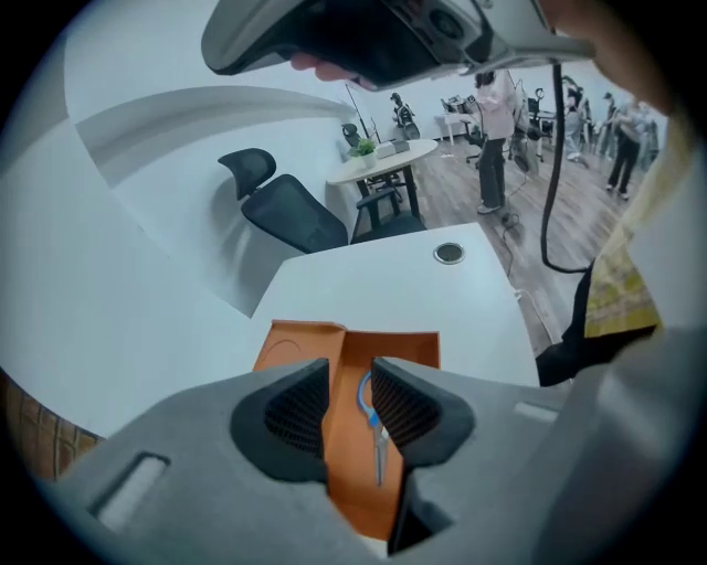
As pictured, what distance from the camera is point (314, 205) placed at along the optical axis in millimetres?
824

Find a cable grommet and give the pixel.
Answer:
[449, 253]

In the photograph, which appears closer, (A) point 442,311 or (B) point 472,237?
(A) point 442,311

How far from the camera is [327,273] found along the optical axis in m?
0.43

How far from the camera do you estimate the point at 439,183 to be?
1.86 m

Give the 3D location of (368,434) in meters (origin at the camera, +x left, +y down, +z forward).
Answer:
(-0.020, 0.210, 0.177)

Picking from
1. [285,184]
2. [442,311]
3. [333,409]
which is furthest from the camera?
[285,184]

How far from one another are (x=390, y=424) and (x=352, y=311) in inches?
9.35

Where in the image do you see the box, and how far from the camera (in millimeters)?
[297,347], 232 millimeters

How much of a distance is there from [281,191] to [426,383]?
848mm

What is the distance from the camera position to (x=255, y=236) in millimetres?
700

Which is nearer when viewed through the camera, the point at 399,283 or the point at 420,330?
the point at 420,330

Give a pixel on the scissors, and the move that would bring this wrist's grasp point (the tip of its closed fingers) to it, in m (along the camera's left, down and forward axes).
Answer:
[373,425], offset (-0.020, 0.144, 0.071)

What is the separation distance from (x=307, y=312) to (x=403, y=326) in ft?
0.71

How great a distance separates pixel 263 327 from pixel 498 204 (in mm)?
1999

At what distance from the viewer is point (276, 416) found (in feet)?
0.19

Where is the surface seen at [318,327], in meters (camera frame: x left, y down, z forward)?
(0.050, 0.069, 0.232)

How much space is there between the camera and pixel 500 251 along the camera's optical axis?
99.6 cm

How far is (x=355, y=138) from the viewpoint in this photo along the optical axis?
1.77 meters

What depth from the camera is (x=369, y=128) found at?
2.50 metres
